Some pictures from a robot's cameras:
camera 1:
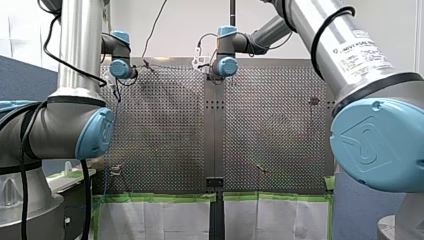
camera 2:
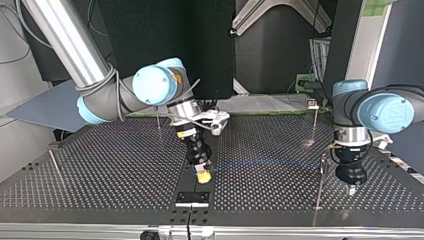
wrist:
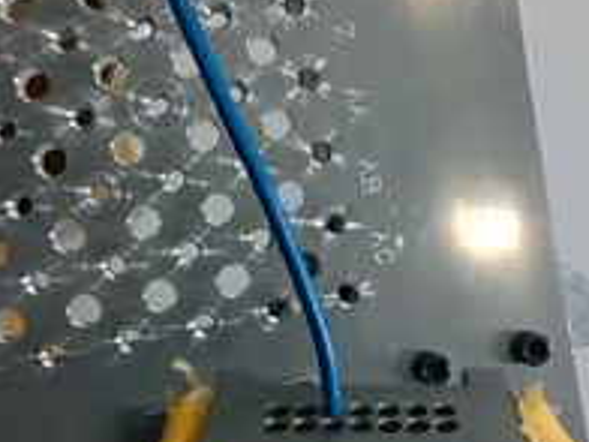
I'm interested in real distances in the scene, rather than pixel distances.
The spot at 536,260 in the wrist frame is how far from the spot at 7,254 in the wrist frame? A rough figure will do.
About 6 inches
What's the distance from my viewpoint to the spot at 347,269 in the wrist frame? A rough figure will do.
About 10 inches
